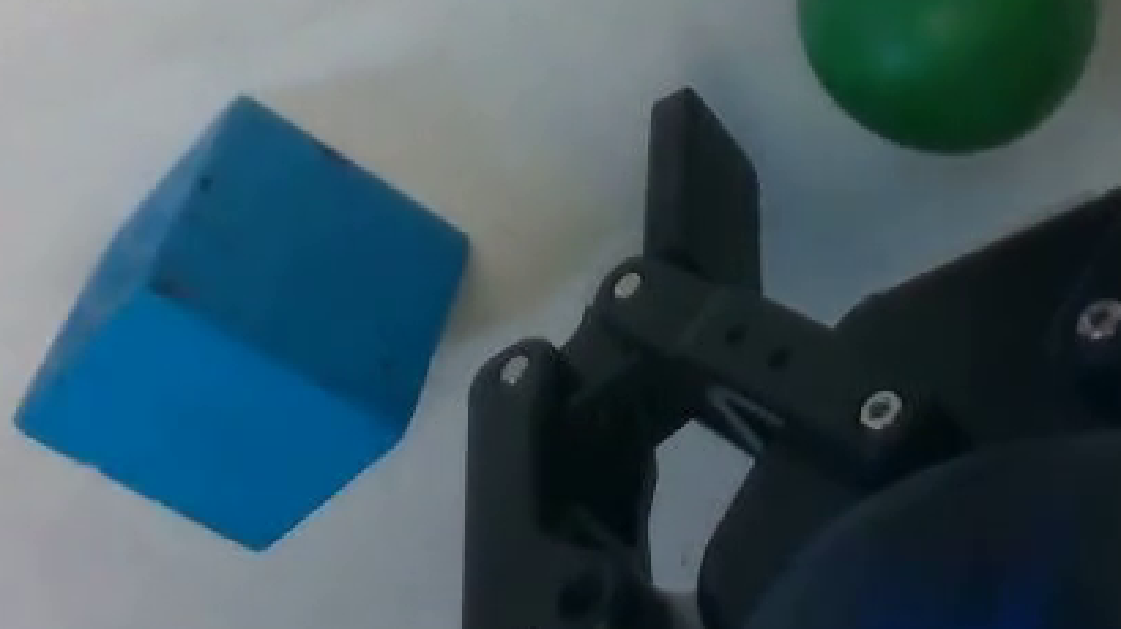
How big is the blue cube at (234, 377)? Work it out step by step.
Physical size ~ 6.6 cm
Edge pixels: (163, 502), (354, 167)
Size in pixels = sqrt((354 - 163)**2 + (502 - 167)**2) = 386 px
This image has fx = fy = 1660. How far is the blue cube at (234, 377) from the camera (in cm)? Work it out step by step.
Distance = focal length * physical size / size in pixels = 1660 * 6.6 / 386 = 28.4 cm
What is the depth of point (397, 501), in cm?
36.9
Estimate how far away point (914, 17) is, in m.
0.224
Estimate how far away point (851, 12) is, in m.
0.230
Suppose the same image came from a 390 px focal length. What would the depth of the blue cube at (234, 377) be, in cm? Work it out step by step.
Distance = focal length * physical size / size in pixels = 390 * 6.6 / 386 = 6.7 cm
